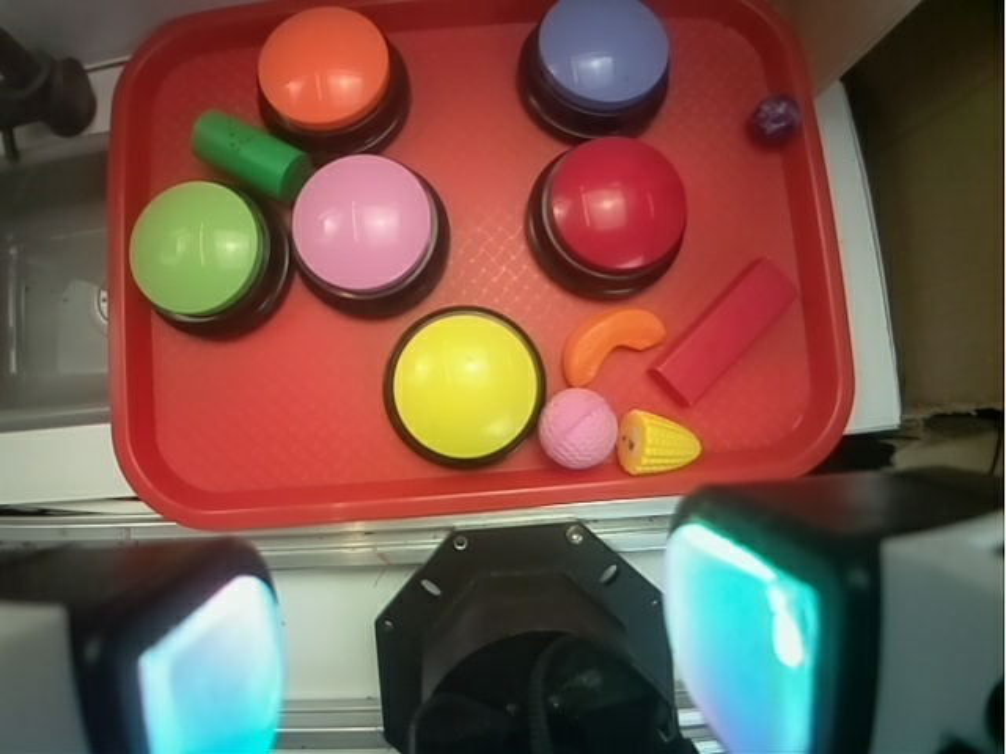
**How far should the jaws open to grab the small red rectangular block? Answer in inches.**
1.2 in

**Please tell me the depth of the small purple ball located at (771, 117) as seen from the camera. Answer in inches.**
11.1 in

**How far is it from the orange curved toy located at (610, 346) over to the pink ball located at (577, 428)? Answer in inches.**
2.1 in

**Please check if the red button's width goes beyond 5 in. Write 1 for yes and 0 for no.**
0

**how wide is the pink ball located at (577, 428), more than 4 in? Write 1 for yes and 0 for no.**
0

